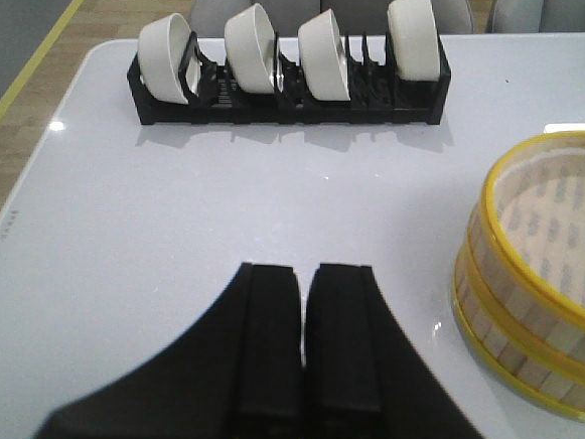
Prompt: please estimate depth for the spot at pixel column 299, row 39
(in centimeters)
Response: Approx. 59.8cm.

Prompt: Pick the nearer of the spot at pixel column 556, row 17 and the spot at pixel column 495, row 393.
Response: The spot at pixel column 495, row 393.

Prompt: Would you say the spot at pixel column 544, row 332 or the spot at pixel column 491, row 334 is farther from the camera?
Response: The spot at pixel column 491, row 334.

